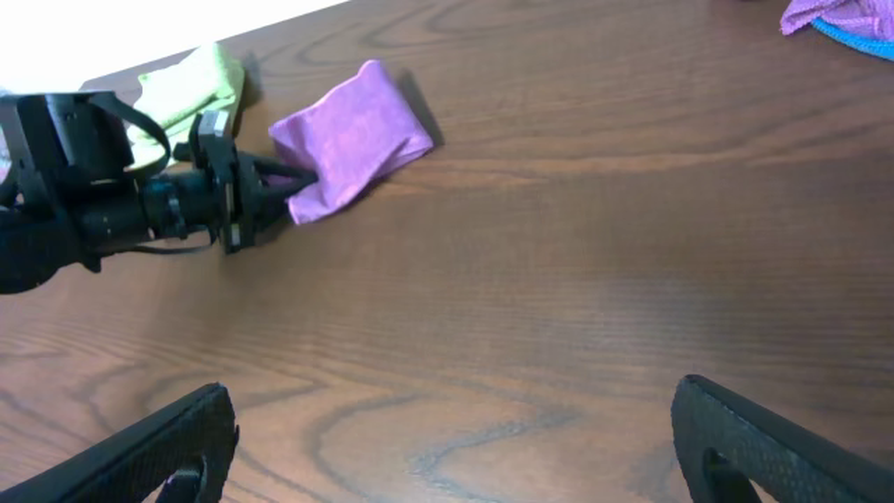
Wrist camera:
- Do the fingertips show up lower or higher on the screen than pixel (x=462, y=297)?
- Lower
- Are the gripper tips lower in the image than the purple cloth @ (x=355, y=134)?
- Yes
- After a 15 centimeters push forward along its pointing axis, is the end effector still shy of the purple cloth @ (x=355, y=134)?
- Yes
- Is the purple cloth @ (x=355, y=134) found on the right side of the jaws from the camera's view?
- No
